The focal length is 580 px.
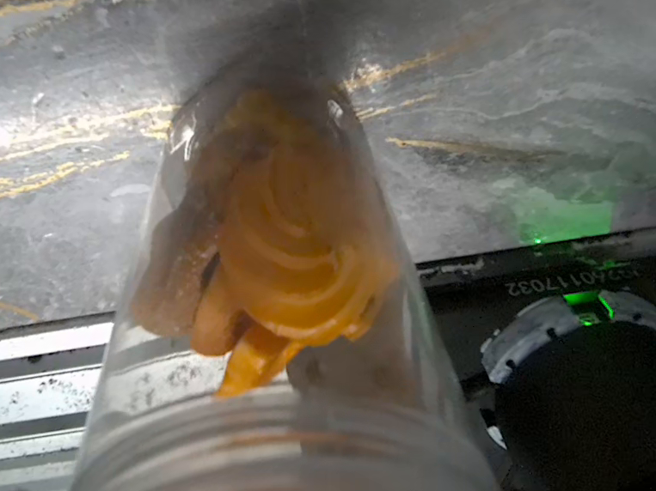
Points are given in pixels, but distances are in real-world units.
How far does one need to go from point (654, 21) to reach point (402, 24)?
0.069 m

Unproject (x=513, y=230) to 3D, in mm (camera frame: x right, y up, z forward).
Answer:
(59, 6, 194)

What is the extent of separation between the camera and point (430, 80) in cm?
16.3

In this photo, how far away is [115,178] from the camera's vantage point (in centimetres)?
16.7

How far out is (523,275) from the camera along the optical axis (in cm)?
20.3

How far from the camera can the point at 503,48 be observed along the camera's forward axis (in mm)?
160

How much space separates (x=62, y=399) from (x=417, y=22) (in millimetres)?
175

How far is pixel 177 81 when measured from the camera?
6.06 inches

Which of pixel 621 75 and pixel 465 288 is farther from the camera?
pixel 465 288

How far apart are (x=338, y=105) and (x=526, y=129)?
58 millimetres

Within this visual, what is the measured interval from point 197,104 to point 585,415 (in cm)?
14.2

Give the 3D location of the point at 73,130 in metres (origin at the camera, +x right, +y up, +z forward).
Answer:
(-0.074, 0.031, 0.158)

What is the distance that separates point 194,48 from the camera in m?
0.149

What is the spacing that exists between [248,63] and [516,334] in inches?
4.71

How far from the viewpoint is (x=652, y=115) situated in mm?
177

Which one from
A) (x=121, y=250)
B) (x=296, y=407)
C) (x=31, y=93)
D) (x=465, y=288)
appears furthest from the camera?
(x=465, y=288)

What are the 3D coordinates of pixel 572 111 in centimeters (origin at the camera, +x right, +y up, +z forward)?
(7.0, 3.8, 17.3)

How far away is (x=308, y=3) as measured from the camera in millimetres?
147

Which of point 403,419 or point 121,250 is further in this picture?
point 121,250

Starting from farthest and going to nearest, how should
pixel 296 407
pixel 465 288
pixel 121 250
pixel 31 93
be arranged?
pixel 465 288 > pixel 121 250 > pixel 31 93 > pixel 296 407

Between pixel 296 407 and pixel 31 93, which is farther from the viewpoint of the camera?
pixel 31 93

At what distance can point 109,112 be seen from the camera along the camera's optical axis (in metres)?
0.156
